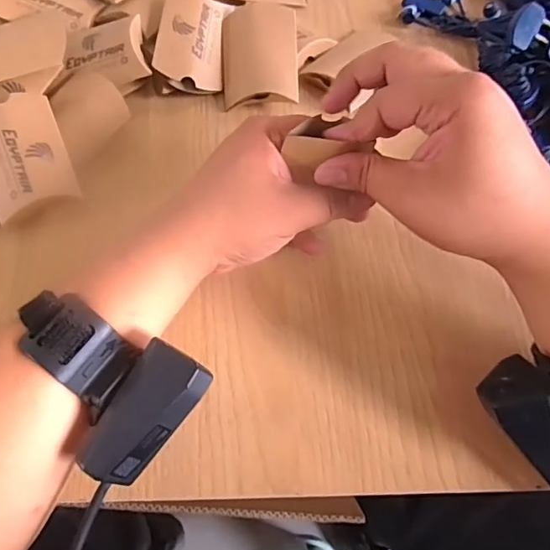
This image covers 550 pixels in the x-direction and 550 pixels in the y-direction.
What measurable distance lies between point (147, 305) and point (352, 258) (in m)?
0.150

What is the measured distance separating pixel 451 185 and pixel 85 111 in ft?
0.816

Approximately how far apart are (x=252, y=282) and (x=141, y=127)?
15.2cm

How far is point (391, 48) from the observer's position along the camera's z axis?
0.253m

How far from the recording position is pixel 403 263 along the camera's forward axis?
13.10 inches

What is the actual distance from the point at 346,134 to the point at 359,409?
6.27 inches

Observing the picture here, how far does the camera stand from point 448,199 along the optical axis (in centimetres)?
23.0

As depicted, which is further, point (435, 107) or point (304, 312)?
point (304, 312)

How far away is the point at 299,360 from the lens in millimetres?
303

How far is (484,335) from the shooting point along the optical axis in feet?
1.044

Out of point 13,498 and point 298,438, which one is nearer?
point 13,498

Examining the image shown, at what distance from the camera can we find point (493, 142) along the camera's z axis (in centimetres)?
22.0

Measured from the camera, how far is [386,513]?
2.753ft

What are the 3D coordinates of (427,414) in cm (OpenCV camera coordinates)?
(8.8, 8.2, 29.9)

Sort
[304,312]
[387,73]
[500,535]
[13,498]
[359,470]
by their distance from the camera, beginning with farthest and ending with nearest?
[500,535]
[304,312]
[359,470]
[387,73]
[13,498]

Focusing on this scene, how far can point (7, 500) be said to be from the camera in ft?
0.687

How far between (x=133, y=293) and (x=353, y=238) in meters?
0.162

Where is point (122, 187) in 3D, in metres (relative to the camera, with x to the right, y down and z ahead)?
(-0.109, -0.063, 0.328)

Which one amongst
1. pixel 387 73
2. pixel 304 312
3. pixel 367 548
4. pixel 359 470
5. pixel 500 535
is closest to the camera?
pixel 387 73

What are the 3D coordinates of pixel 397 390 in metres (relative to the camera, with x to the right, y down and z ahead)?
(0.072, 0.069, 0.302)

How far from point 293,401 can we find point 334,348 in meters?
0.042

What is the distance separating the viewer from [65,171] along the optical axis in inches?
12.31

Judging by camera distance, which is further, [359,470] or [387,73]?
[359,470]
